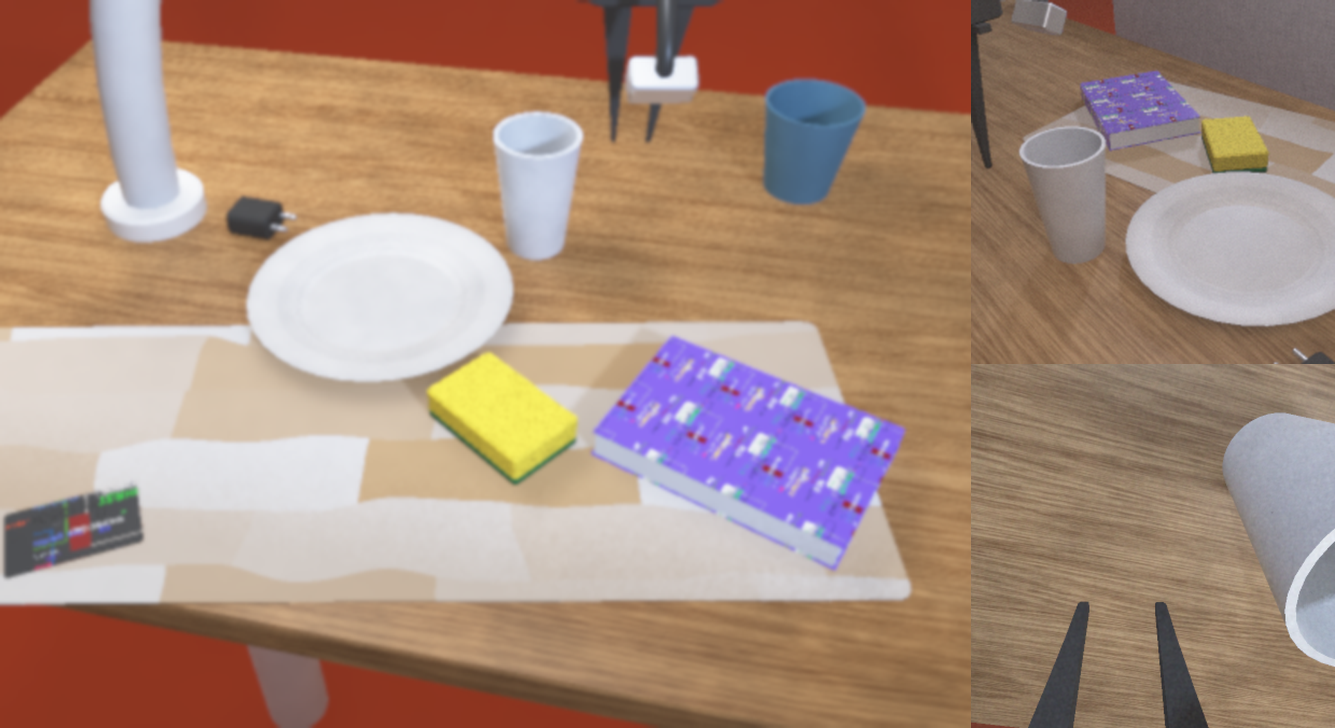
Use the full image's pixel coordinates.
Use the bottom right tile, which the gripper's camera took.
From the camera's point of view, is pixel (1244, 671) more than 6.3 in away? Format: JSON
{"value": true}
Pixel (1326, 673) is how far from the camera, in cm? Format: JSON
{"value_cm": 29.8}
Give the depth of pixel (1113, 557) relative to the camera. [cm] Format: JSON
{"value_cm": 21.1}
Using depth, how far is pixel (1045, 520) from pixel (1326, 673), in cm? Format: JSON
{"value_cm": 27.1}
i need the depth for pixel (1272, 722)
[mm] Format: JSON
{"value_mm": 338}
